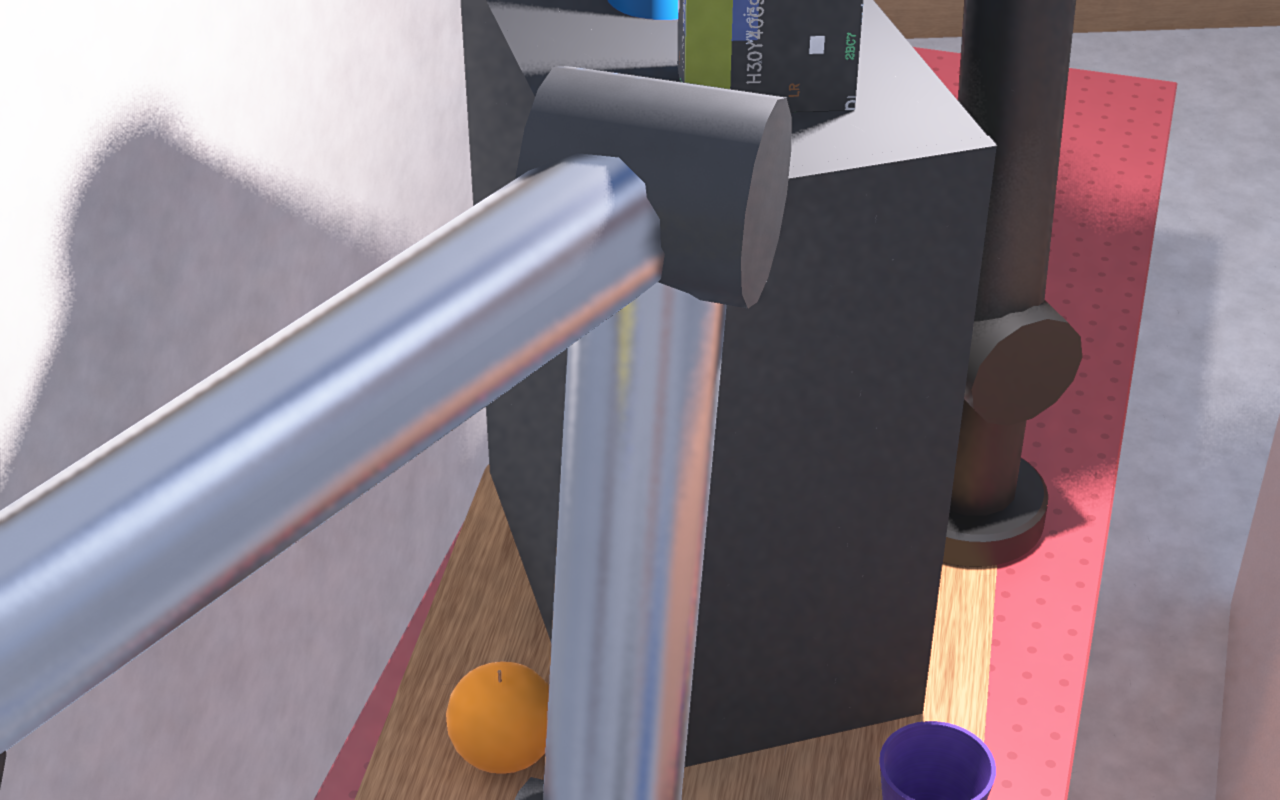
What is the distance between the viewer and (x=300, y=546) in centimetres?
212.4

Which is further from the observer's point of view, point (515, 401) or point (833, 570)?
point (515, 401)

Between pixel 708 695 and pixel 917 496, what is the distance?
20.8cm

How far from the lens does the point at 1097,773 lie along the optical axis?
2.424 m

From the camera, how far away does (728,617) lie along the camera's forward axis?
1.340m

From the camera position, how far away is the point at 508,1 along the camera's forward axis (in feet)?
4.290

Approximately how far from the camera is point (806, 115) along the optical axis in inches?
46.85

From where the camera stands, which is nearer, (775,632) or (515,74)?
(515,74)

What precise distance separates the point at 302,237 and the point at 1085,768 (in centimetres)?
117.1

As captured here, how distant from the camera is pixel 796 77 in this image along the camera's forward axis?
1177 millimetres

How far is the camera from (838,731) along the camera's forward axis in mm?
1448

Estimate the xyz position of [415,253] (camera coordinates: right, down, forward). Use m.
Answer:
(-0.104, -0.068, 0.917)

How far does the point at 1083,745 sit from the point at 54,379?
1430 mm

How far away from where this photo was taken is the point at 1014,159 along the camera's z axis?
54.09 inches

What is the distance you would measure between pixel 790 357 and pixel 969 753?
0.319 m

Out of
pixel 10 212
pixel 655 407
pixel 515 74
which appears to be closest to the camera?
pixel 655 407

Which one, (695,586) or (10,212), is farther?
(10,212)

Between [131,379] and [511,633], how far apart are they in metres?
0.420

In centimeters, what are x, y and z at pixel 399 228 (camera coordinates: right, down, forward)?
(-27.4, -19.6, 224.8)

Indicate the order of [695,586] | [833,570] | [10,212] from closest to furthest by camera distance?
[695,586] → [833,570] → [10,212]

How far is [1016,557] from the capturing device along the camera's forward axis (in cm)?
158.9

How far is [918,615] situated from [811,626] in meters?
0.082

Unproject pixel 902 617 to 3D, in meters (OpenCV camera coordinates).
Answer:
(0.185, 0.154, 1.391)
